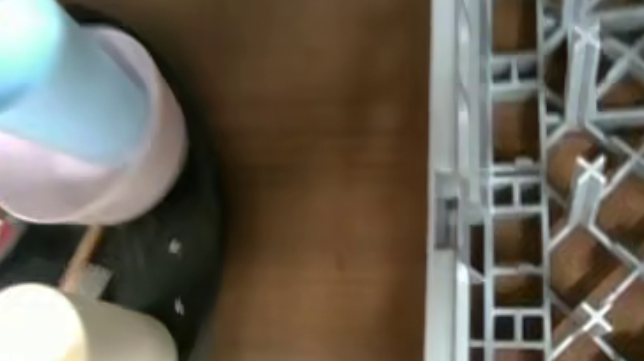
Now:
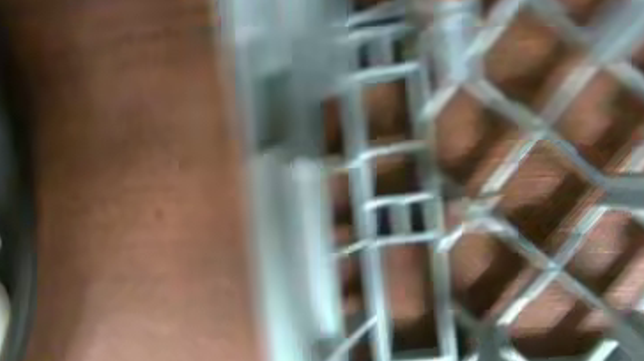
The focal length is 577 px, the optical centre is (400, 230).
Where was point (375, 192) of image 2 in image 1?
[495, 304]
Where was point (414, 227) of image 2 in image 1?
[526, 337]
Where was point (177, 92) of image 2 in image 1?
[344, 209]
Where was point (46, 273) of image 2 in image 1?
[210, 338]
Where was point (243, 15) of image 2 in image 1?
[440, 157]
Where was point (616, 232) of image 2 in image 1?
out of view
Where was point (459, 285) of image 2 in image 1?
out of view
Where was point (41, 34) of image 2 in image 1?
[249, 155]
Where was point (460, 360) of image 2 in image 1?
out of view
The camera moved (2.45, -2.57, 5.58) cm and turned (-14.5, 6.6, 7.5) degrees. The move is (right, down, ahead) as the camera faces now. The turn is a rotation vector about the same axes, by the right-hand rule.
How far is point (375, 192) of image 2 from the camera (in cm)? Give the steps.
Same point in image 1: (495, 304)
Lens distortion: small
With the camera's turn undone = (495, 304) rotated by (14.5, -6.6, -7.5) degrees = (427, 149)
Parallax in x = 427 - 375 = 52 px
Pixels from centre = 427 - 400 = 27 px
Depth = (focal length · move right - pixels from centre · move ahead) / parallax = (577 · 2.45 - 27 · 5.58) / 52 = (1413.65 - 150.66) / 52 = 1262.99 / 52 = 24.3 cm
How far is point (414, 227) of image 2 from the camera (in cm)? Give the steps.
Same point in image 1: (526, 337)
Lens distortion: small
With the camera's turn undone = (526, 337) rotated by (14.5, -6.6, -7.5) degrees = (460, 177)
Parallax in y = 177 - 227 = -50 px
Pixels from centre = 177 - 230 = -53 px
Depth = (focal length · move down - pixels from centre · move ahead) / parallax = (577 · (-2.57) - (-53) · 5.58) / (-50) = (-1482.89 - (-295.74)) / (-50) = -1187.15 / (-50) = 23.7 cm
